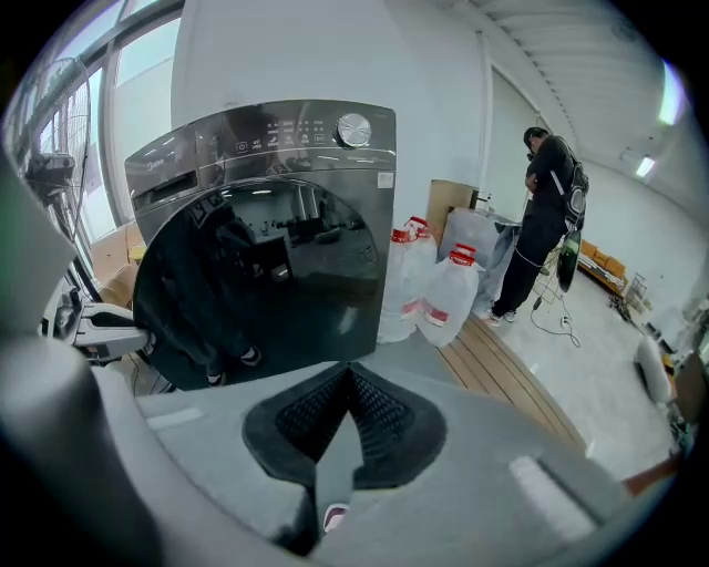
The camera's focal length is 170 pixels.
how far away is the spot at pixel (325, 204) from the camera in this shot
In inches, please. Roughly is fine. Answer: Depth: 12 inches.
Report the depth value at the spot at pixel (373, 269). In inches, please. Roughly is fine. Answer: I'd estimate 17 inches.
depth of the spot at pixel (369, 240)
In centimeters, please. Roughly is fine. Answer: About 39 centimeters.
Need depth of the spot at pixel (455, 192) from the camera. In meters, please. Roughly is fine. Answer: It's 1.21 meters away.
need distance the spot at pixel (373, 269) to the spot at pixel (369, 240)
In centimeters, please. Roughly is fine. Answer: I get 9 centimeters.
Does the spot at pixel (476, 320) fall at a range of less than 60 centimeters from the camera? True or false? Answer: False
